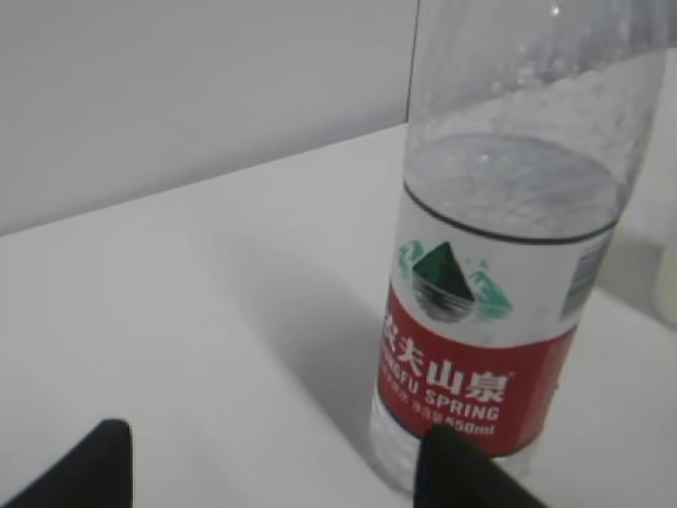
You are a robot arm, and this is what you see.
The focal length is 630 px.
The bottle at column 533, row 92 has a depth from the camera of 163 mm.
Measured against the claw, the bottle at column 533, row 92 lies right.
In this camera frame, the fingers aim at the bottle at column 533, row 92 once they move up.
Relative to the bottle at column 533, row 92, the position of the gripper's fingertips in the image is lower.
